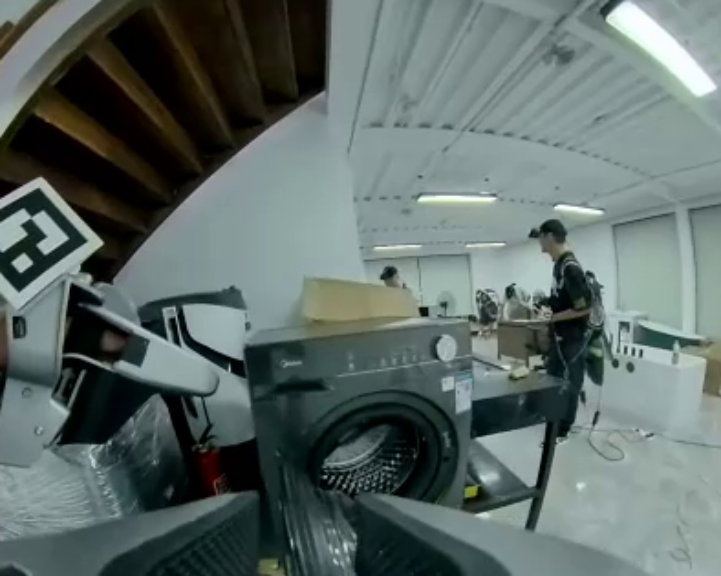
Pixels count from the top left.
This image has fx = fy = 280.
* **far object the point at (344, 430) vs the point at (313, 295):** point at (313, 295)
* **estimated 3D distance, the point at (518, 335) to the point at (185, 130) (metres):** 4.46
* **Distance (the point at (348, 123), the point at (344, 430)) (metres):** 2.22
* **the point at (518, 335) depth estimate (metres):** 3.90
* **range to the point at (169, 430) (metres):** 0.77
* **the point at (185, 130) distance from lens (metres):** 1.38
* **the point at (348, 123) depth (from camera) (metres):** 2.11
